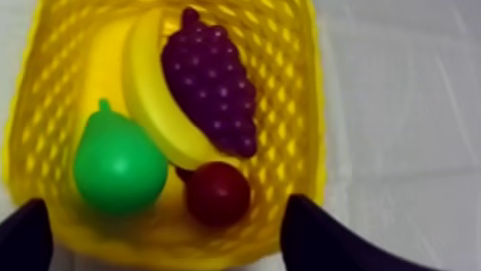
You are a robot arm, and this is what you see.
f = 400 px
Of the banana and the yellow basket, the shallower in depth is the yellow basket.
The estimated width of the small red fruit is 43 millimetres.
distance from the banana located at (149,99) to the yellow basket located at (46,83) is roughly 80 millimetres
